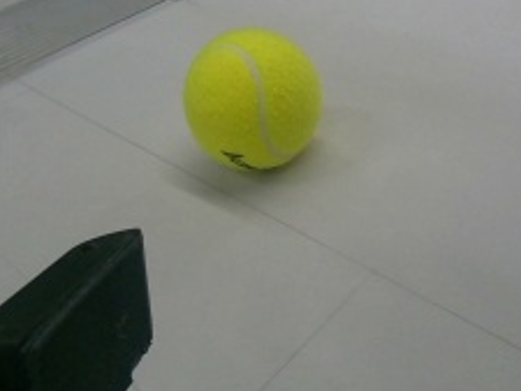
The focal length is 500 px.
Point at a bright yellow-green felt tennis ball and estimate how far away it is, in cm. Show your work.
Pixel: (253, 93)
Edges: (252, 28), (252, 170)
Apparent span = 170 − 28 = 142 px
Real span ≈ 6.3 cm
Distance = focal length × real span / apparent span = 500 × 6.3 / 142 = 22.2 cm
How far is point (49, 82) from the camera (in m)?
0.359
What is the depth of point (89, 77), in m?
0.358
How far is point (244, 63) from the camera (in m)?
0.215
